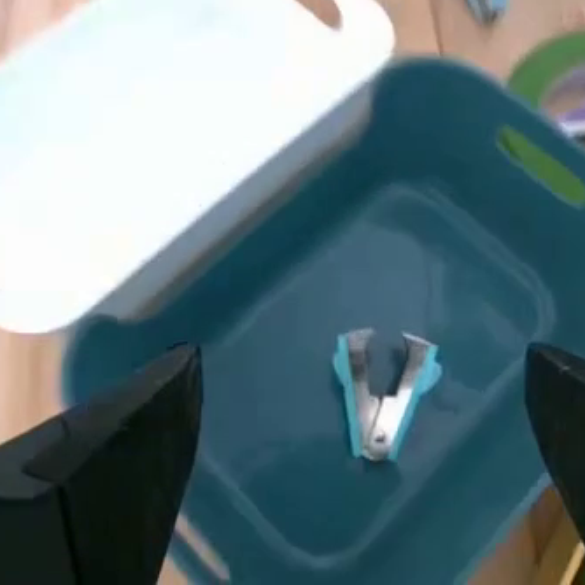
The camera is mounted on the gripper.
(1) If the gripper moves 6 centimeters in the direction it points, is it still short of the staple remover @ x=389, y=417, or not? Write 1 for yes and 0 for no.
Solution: 1
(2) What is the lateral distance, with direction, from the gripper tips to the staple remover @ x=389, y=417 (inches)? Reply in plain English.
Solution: Centering the tool tip on the staple remover @ x=389, y=417 calls for a sideways translation of 0.8 inches right.
